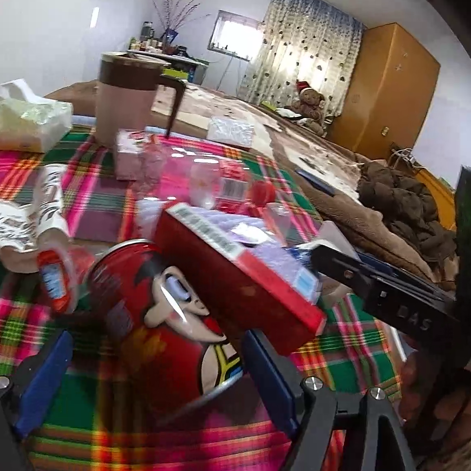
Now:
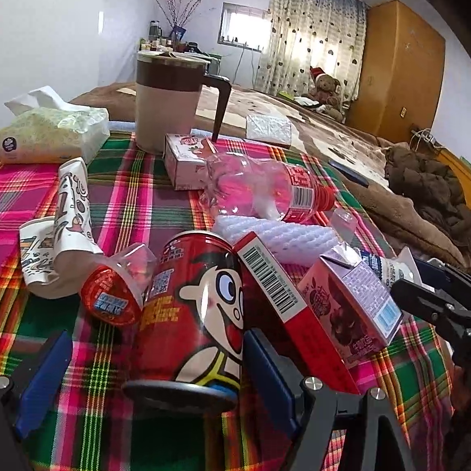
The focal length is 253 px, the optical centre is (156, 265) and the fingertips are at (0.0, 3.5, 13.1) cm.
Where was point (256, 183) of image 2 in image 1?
[188, 174]
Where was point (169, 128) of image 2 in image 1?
[126, 124]
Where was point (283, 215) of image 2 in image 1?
[212, 204]
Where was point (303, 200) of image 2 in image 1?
[233, 191]
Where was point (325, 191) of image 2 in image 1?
[266, 187]
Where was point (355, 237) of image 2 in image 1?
[296, 234]
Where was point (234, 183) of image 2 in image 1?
[165, 172]
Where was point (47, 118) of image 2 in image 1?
[13, 109]
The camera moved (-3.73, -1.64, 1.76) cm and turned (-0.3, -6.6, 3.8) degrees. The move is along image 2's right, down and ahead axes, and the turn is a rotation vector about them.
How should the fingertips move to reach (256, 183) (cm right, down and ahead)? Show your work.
Match in image 1: (188, 174)
Lens distortion: too large to triangulate
Depth by eye ≈ 17.9 cm
Right of the camera ≈ 7.9 cm
Down from the camera ≈ -6.4 cm
From the fingertips = (right, down, depth) − fingertips = (7.9, -6.4, 17.9) − (0.0, 3.5, 13.1) = (7.9, -9.9, 4.8) cm
Would the fingertips close on that exact spot? no
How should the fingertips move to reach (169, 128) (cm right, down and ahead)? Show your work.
Match in image 1: (126, 124)
Lens distortion: too large to triangulate
Depth by eye ≈ 27.5 cm
Right of the camera ≈ 1.7 cm
Down from the camera ≈ -16.7 cm
From the fingertips = (right, down, depth) − fingertips = (1.7, -16.7, 27.5) − (0.0, 3.5, 13.1) = (1.7, -20.2, 14.4) cm
Would the fingertips close on that exact spot? no
